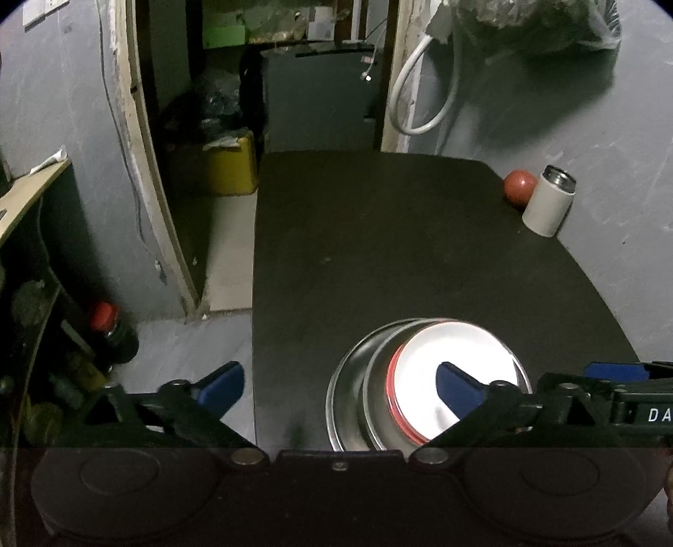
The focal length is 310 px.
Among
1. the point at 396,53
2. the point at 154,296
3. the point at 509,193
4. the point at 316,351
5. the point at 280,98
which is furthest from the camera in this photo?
the point at 154,296

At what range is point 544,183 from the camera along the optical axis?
39.9cm

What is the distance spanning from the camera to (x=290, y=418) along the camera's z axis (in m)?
0.24

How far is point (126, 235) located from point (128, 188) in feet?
0.60

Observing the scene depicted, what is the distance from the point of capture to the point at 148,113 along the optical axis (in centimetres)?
66.2

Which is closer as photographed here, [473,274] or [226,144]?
[473,274]

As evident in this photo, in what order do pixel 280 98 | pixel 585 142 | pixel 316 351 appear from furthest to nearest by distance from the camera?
pixel 280 98, pixel 585 142, pixel 316 351

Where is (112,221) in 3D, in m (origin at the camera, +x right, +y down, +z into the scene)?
(-0.717, -0.216, 0.796)

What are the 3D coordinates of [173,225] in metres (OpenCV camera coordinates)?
(-0.556, -0.214, 0.943)

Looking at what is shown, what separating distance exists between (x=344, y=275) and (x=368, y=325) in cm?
7.0

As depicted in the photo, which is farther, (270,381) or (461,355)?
(270,381)

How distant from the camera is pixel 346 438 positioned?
0.20m

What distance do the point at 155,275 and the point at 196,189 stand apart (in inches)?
34.03

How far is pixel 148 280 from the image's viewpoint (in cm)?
100.9

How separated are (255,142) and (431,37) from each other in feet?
4.29

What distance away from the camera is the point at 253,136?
5.066 ft

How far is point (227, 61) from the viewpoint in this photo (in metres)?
1.42

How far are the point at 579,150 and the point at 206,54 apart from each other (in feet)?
6.29

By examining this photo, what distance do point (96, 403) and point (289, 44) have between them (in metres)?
2.04

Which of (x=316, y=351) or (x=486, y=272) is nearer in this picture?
(x=316, y=351)

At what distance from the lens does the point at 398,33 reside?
60.7 cm

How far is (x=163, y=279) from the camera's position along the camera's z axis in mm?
1029

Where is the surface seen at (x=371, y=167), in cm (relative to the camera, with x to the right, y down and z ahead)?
(6.0, -21.8, 53.4)
